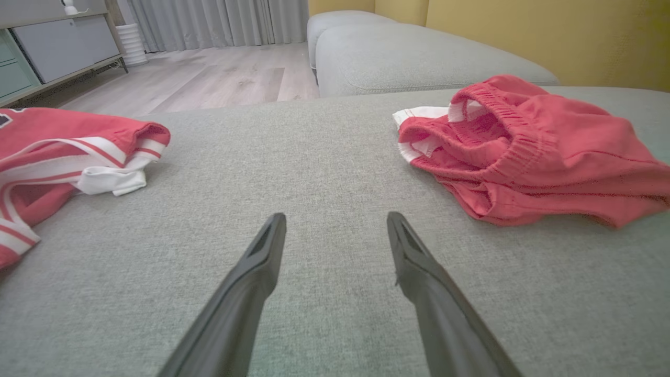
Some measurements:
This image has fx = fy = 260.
Camera-wise, the spot at pixel <309, 324> or the spot at pixel <304, 75>, which is closer?
The spot at pixel <309, 324>
So how far away from us is the spot at pixel <81, 320> in this picture? Roughly is fine.
13 centimetres
The spot at pixel <249, 136> or the spot at pixel <142, 316>, farther from camera?
The spot at pixel <249, 136>
I want to know how far the spot at pixel <304, 75> is from the spot at pixel <249, 136>. Roughly is fine.
187 centimetres
depth from camera for the spot at pixel <501, 208>
Roughly is fine.
15 centimetres
Estimate the real-world distance between the spot at pixel <81, 320> and the spot at pixel <529, 219>. Roughly is fine.
27 centimetres
How far is the spot at pixel <529, 219> from where the picture was taken? Roughly is fine.
16 centimetres
Please compute the straight-line distance between the spot at pixel <142, 316> and the spot at pixel <501, 208>. Roughly is fine.
21 centimetres
